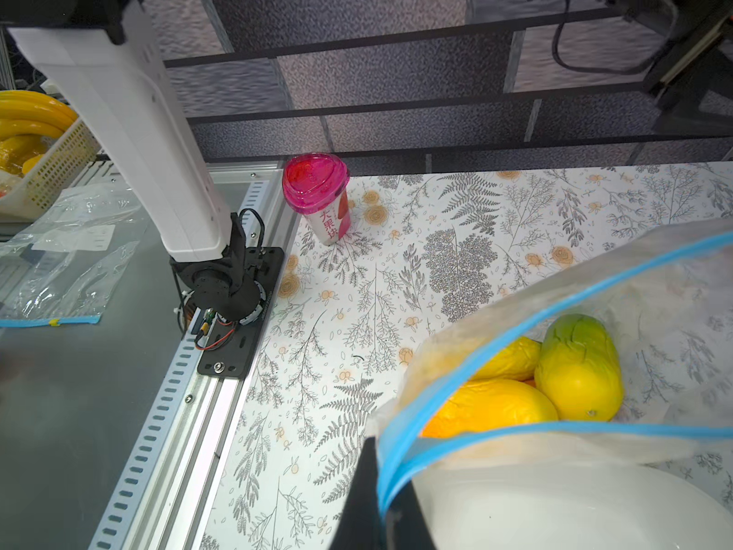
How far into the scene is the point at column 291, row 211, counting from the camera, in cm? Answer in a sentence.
The z-distance from the camera to the point at column 291, row 211 is 55.5 cm.

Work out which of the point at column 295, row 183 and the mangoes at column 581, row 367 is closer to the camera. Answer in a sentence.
Between the point at column 295, row 183 and the mangoes at column 581, row 367, the lens is nearest to the mangoes at column 581, row 367.

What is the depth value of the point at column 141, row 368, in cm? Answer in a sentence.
Seen from the camera, the point at column 141, row 368 lies at a depth of 44.3 cm.

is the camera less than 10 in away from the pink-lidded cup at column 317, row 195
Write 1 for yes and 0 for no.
0

